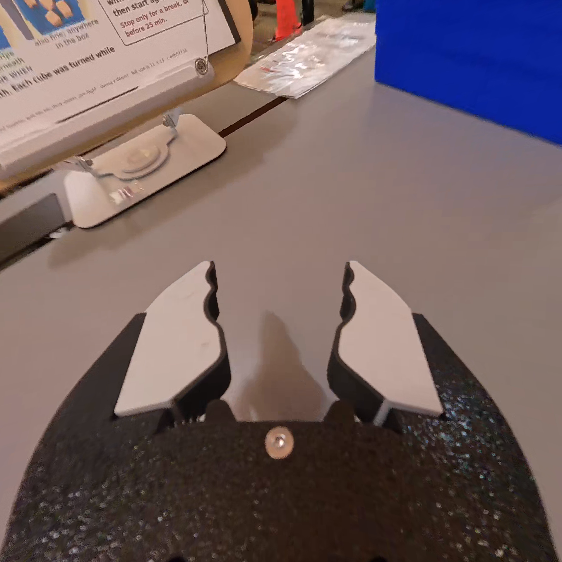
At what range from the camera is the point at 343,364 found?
0.227 feet

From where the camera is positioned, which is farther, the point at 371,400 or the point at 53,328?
the point at 53,328

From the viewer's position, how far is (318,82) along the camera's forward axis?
378mm

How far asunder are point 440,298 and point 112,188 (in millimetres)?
408

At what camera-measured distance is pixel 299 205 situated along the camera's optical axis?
0.252m

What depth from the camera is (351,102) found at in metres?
0.336

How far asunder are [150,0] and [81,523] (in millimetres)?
328

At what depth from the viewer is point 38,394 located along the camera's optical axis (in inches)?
7.70

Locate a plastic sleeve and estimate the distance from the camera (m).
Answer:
(307, 57), 0.436 m

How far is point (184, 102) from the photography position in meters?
0.237

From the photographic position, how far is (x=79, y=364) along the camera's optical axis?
0.203 meters

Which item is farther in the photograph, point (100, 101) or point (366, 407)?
point (100, 101)

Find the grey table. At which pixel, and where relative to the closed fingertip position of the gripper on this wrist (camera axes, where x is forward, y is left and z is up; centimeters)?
[334,197], offset (10.5, -5.7, 7.7)

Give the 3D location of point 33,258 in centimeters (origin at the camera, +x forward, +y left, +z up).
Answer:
(28.7, 30.1, 2.8)

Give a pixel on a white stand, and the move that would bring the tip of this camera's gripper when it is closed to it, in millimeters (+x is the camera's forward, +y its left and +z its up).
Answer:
(142,170), offset (185, 192, 143)

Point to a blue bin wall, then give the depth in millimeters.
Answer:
(474, 61), 241 millimeters

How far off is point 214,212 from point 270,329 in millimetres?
159

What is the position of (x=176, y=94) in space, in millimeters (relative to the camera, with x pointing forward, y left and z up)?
(221, 97, 175)

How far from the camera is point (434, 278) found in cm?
18.5

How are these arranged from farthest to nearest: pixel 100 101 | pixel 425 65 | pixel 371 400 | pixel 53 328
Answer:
pixel 425 65
pixel 53 328
pixel 100 101
pixel 371 400
